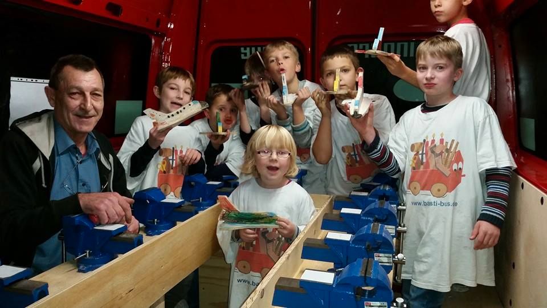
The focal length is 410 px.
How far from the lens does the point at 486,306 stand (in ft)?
8.02

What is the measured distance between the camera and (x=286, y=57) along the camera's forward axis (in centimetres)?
268

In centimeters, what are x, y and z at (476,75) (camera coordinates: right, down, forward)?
(110, -43, 225)

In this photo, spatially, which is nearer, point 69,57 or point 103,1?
point 69,57

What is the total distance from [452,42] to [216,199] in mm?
1507

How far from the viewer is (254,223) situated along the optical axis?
1.78 m

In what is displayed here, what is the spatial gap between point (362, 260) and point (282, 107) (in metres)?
1.56

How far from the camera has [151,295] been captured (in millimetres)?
1730

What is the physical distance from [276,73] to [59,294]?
74.4 inches

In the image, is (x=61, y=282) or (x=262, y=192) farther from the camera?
(x=262, y=192)

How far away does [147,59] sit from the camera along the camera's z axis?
3.23m

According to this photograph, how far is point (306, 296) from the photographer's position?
3.69 ft

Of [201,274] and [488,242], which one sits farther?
[201,274]

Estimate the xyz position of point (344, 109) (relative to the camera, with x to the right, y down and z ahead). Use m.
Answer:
(0.38, -0.24, 2.23)

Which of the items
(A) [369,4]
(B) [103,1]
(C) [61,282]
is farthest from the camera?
(A) [369,4]

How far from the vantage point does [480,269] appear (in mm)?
2047

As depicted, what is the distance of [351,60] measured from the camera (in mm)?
2529

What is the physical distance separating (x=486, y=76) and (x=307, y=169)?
1245 mm

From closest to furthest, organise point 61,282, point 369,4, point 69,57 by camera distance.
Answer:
point 61,282
point 69,57
point 369,4

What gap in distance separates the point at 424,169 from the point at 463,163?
7.3 inches

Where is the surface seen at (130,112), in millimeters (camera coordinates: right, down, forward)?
(-1095, -316, 3150)

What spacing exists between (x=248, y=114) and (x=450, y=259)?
1.70 m

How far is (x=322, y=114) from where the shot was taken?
2494 mm
